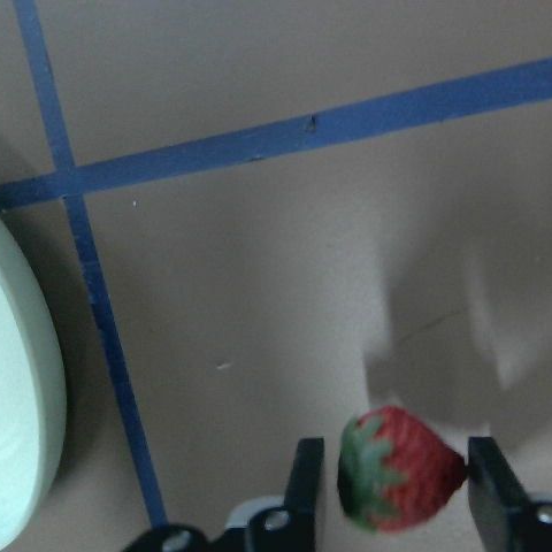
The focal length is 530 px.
Operator: what's the forward distance to the plate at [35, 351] from the fingertips along the tool axis
(in m)
Robot: 0.022
Operator: how much distance between gripper fingers and the strawberry
(in m)
Robot: 0.025
Operator: how much to move the arm left or right and up or down so it lines up with the plate
(in m)
Robot: left: 0.121; up: 0.031
